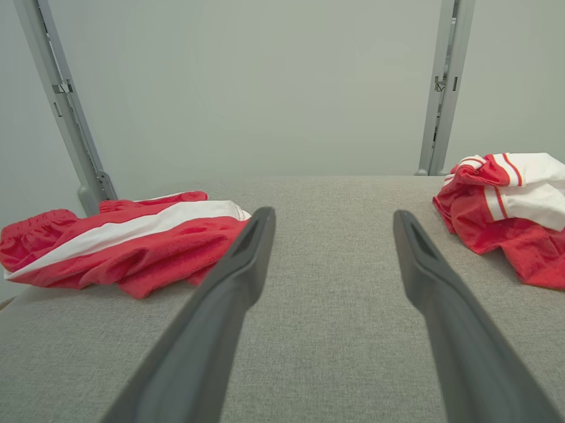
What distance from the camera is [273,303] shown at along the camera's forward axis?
27.2 cm

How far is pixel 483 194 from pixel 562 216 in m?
0.07

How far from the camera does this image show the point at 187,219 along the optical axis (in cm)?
34.1

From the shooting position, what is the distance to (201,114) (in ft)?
2.78

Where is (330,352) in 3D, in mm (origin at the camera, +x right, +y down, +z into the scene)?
(37, 109, 228)

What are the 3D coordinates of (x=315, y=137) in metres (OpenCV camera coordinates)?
(0.092, -0.209, 0.833)

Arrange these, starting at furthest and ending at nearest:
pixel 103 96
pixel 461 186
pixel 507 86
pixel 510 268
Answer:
pixel 103 96
pixel 507 86
pixel 461 186
pixel 510 268

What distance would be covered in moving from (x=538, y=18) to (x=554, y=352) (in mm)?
803

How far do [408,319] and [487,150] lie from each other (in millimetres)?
750

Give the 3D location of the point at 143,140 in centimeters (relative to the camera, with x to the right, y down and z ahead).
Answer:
(-39.9, -20.6, 91.2)

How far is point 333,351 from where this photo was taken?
0.750 feet

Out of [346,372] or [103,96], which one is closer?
[346,372]

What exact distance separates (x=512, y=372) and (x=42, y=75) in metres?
0.97

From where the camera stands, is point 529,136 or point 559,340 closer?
point 559,340

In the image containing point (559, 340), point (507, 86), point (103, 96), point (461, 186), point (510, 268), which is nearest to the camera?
point (559, 340)

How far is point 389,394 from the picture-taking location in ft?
0.65

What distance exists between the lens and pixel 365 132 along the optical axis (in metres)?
0.80

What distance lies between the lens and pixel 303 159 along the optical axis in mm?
869

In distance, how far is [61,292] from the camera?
0.33 meters

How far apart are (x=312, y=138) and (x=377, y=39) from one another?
301 millimetres

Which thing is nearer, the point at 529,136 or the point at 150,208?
the point at 150,208

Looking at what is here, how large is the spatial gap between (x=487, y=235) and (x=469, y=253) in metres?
0.03

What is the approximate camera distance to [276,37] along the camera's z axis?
72.7cm
